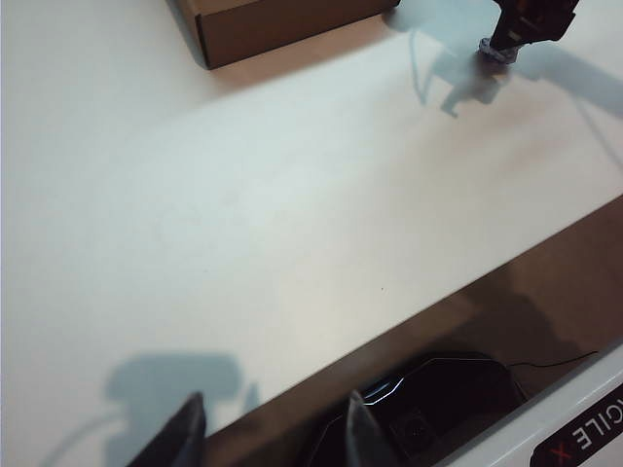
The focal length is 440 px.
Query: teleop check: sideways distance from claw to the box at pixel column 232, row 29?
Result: 6.8 cm to the left
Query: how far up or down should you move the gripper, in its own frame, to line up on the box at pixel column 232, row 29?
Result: 4.9 cm up
